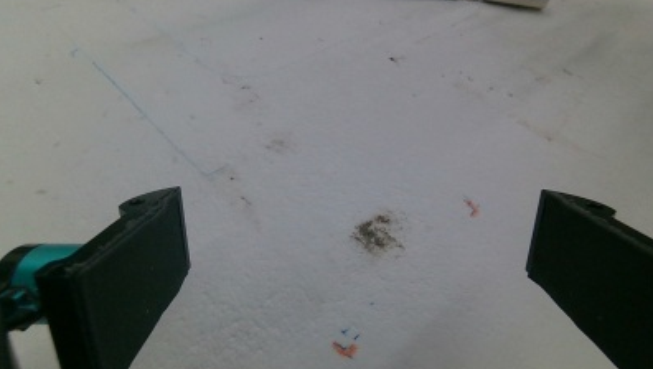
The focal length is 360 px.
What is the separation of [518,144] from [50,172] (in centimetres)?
25.9

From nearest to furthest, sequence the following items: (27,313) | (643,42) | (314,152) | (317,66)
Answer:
(27,313) < (314,152) < (317,66) < (643,42)

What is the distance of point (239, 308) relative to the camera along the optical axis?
0.139m

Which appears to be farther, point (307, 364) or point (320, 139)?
point (320, 139)

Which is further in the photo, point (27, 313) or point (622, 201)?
point (622, 201)

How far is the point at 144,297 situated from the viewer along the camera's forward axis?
0.239ft

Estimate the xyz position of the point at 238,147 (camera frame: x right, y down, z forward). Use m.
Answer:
(-0.048, -0.020, 0.194)

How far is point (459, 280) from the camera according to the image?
0.158 m

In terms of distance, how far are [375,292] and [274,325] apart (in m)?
0.043

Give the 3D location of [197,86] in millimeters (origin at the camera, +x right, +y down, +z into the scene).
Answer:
(-81, -62, 223)

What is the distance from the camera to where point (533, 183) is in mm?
203

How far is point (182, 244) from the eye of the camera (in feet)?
0.305

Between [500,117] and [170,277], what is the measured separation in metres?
0.227

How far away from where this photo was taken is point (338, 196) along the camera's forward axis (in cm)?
18.0

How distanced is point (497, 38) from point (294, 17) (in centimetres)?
17.8

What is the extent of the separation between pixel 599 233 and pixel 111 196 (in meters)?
0.181

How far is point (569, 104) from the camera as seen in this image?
0.854 feet

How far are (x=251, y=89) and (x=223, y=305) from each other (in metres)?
0.139

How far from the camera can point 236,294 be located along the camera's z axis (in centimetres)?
14.3

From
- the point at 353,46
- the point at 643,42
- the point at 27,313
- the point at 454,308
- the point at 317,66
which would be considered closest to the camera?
the point at 27,313

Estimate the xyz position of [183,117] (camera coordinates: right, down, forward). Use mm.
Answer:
(-82, -38, 204)

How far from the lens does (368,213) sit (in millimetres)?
176

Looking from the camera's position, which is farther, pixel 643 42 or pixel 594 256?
pixel 643 42
